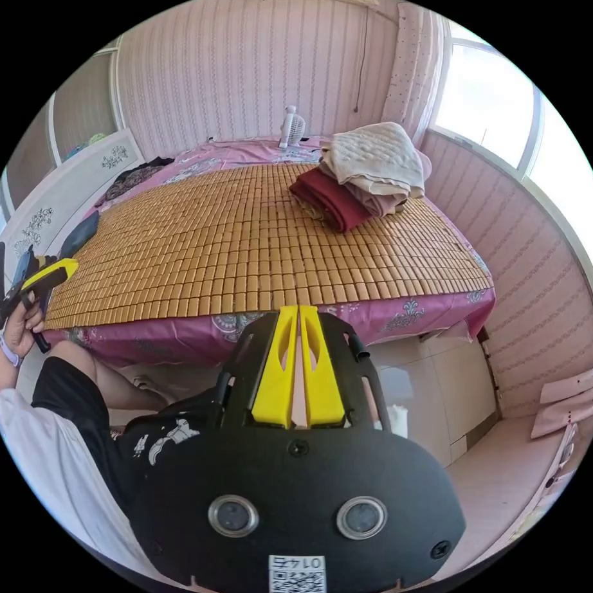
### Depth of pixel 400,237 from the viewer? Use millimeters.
509

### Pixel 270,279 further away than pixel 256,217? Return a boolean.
false

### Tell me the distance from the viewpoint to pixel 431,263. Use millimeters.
450

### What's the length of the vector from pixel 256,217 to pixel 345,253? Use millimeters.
292

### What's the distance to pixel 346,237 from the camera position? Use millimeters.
484

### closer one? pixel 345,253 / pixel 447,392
pixel 345,253

